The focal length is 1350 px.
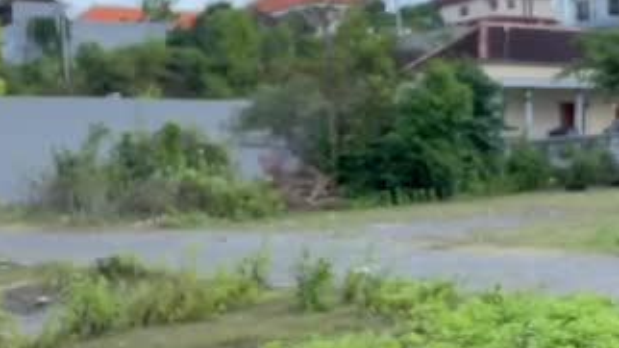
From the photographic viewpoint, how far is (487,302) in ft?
21.5

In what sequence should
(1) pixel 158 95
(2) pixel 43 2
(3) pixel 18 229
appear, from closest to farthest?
(3) pixel 18 229 → (1) pixel 158 95 → (2) pixel 43 2

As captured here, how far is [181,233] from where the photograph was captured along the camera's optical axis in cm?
1744

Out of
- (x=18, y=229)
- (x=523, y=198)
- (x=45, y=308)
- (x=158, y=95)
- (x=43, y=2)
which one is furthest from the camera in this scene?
(x=43, y=2)

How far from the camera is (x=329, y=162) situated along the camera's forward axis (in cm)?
2546

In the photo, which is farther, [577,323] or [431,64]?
[431,64]

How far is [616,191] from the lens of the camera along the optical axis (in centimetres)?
2363

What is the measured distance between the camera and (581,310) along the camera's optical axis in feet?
19.3

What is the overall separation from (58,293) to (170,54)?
95.7 feet

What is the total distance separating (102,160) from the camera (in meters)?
22.8

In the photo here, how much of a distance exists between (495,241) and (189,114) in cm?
1727

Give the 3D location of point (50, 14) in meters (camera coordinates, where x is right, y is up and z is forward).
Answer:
(-9.01, 5.57, 48.26)

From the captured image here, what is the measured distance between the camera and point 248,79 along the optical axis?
34111 millimetres

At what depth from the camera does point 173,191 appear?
2102 cm

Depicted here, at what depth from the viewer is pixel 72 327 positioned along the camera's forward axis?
7.20m

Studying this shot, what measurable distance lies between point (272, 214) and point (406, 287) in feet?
46.4

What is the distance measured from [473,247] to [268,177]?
12.6m

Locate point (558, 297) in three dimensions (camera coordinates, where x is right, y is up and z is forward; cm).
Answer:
(128, -63, 683)

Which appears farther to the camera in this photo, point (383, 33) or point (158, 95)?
point (158, 95)

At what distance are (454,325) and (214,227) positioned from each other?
12.9m

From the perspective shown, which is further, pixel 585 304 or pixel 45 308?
pixel 45 308

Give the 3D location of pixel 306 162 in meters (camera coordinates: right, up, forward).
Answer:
(-0.05, 0.22, 25.92)

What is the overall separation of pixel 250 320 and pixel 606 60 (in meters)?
22.0
